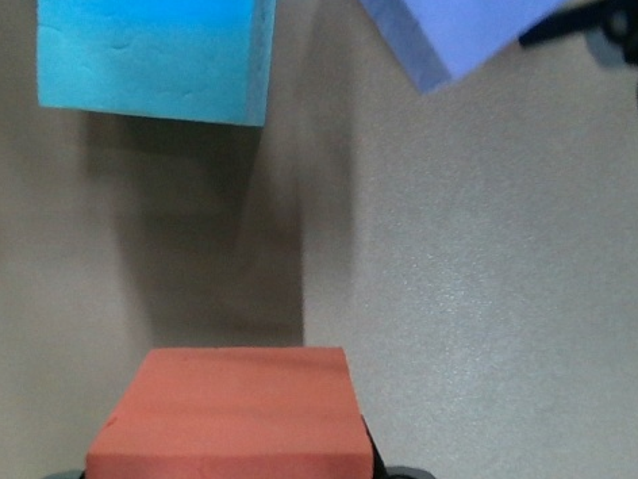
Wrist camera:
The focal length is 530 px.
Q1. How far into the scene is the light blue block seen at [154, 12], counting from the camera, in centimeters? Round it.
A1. approx. 14 centimeters

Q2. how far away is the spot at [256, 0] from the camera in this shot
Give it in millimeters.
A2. approx. 146 millimeters

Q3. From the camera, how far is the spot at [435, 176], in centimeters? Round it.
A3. approx. 21 centimeters

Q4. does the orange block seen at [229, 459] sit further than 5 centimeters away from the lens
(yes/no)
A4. yes

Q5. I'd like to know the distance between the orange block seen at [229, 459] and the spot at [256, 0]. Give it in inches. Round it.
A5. approx. 5 inches

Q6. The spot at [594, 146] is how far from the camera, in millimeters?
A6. approx. 203 millimeters

